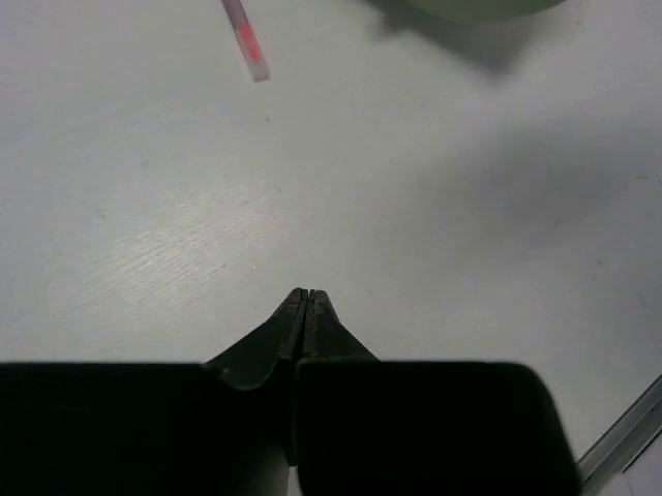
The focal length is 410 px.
The range from the camera to the point at (99, 290) is 25 centimetres.
The point at (501, 60) is at a depth of 36 centimetres.
The depth at the point at (574, 29) is 39 centimetres.
The z-distance from the camera to the point at (321, 124) is 30 centimetres.
